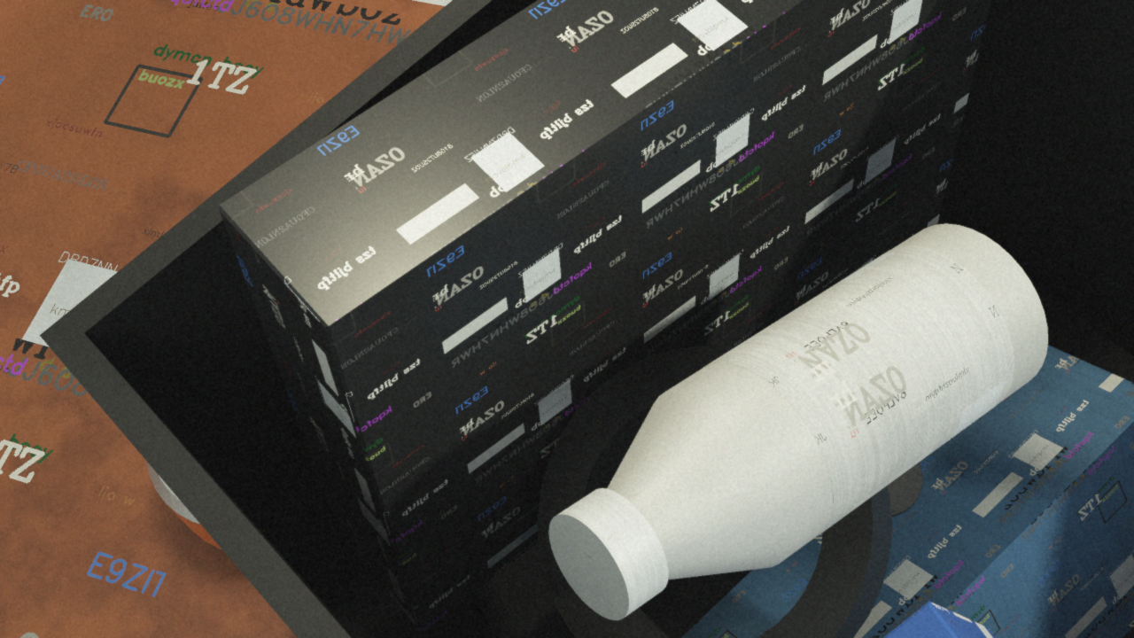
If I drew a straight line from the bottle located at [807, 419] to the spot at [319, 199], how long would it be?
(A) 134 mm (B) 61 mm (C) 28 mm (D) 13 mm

(A)

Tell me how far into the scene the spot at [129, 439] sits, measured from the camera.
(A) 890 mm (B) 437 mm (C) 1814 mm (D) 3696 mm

(B)

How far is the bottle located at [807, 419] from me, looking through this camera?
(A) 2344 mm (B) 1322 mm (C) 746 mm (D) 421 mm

(D)

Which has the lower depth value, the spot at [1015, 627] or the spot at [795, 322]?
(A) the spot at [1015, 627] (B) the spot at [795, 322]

(B)

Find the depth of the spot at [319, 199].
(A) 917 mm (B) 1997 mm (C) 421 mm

(C)

